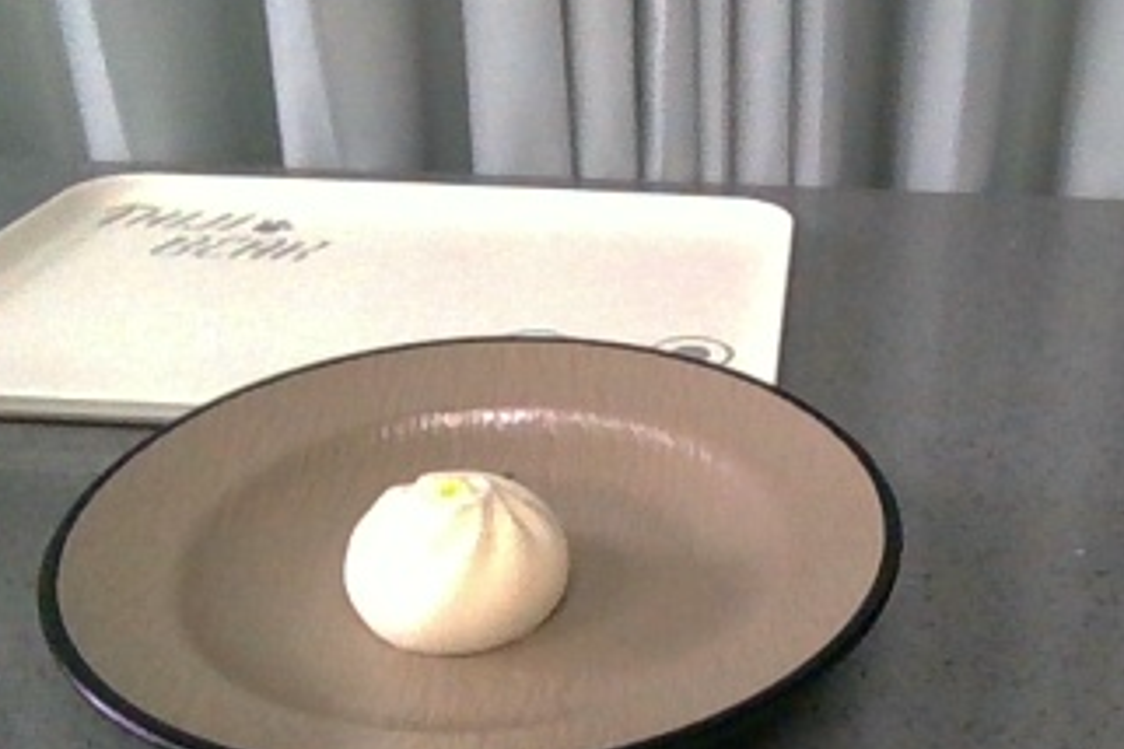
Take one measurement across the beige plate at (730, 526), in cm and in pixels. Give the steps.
Physical size: about 20.9 cm
Edges: (47, 565), (894, 565)
Apparent size = 894 - 47 = 847 px
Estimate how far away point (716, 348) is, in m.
0.58
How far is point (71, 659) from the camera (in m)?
0.31
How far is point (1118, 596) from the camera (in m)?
0.43
